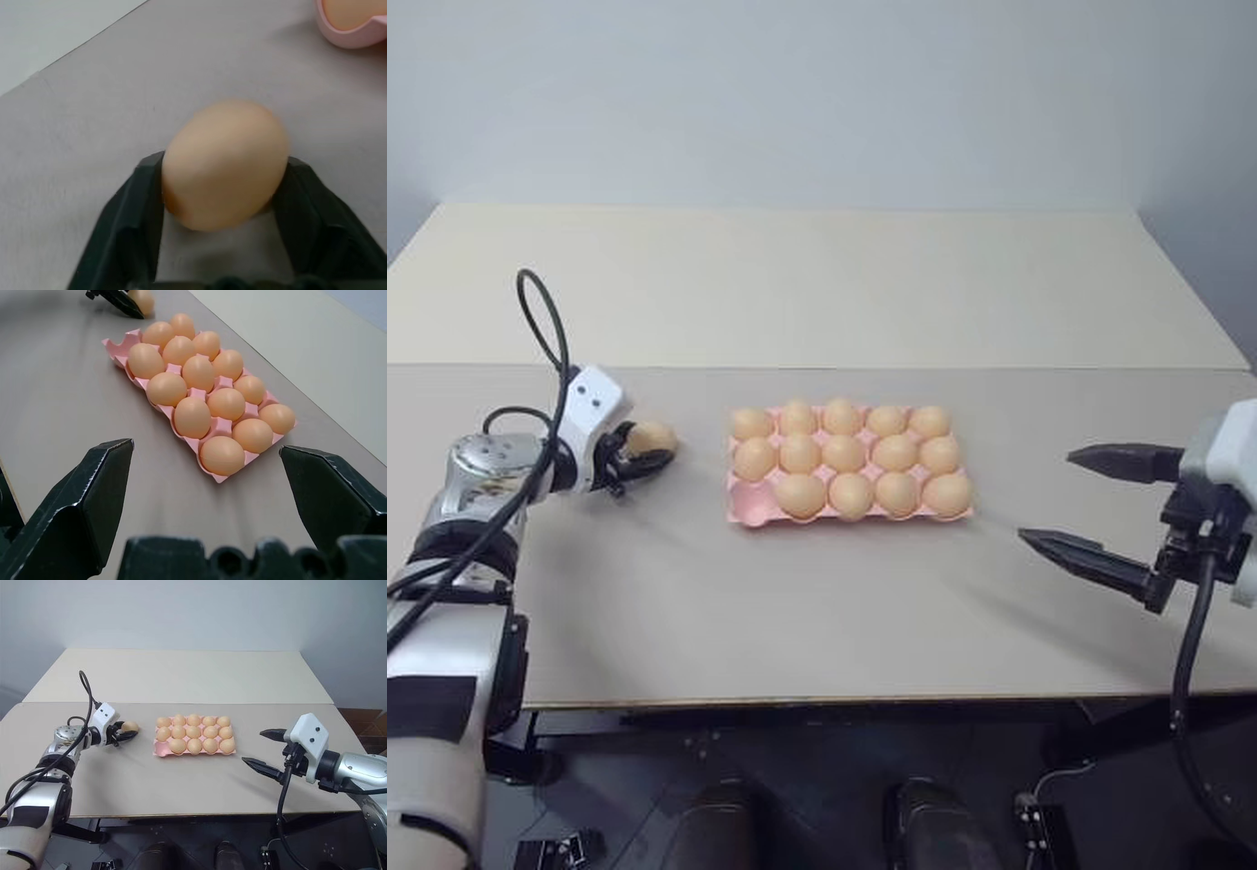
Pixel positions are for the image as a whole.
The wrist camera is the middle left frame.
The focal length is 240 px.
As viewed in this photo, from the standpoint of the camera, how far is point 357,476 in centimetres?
6.6

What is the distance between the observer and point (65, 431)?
0.248 m

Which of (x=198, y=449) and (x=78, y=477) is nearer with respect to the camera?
(x=78, y=477)

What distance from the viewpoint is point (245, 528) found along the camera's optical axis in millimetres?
224

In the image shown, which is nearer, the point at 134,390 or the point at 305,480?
the point at 305,480

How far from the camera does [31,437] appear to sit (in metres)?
0.238

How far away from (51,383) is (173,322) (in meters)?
0.181

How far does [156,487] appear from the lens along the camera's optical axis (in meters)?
0.233

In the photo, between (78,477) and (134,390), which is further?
(134,390)

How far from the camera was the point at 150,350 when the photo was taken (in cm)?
28.1

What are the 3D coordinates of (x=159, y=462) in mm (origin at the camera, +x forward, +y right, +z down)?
(251, -32, 29)

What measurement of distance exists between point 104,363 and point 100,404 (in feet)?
0.241

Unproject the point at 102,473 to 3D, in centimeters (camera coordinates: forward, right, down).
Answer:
(6.7, -2.5, 1.1)

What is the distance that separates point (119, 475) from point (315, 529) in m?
0.068

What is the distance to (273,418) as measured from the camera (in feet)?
0.879

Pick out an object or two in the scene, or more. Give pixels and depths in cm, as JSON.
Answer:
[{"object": "pink carton", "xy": [115, 346], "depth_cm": 30.6}]

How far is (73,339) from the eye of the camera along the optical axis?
33.2 cm

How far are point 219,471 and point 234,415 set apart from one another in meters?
0.068
